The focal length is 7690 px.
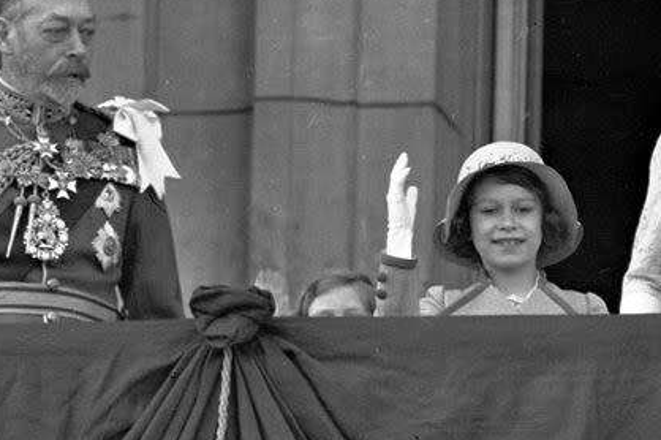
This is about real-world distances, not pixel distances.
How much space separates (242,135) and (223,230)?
0.33 meters

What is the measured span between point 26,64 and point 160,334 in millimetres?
2147

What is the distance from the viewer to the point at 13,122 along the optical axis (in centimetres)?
1870

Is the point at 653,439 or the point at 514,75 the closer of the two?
the point at 653,439

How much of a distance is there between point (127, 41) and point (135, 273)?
166 inches

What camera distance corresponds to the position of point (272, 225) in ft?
73.6

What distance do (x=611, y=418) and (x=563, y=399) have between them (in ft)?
0.40

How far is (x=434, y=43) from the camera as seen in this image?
22557mm

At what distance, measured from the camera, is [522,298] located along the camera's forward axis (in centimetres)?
1812

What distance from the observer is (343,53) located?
22.6 m

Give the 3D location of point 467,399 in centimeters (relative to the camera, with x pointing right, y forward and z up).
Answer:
(29, 1641, -38)

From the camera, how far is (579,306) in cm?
1825

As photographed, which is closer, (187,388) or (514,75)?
(187,388)

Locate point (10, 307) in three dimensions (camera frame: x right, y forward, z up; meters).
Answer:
(-0.76, 18.17, -0.21)

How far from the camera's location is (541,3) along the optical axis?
23466mm

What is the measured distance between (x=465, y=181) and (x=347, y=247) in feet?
13.5

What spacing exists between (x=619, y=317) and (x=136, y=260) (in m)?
2.65

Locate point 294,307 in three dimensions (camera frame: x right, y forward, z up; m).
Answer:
(-0.10, 21.55, -0.25)

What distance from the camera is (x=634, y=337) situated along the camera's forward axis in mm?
16307

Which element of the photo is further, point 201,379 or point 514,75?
point 514,75

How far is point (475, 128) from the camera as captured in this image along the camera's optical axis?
23004 mm
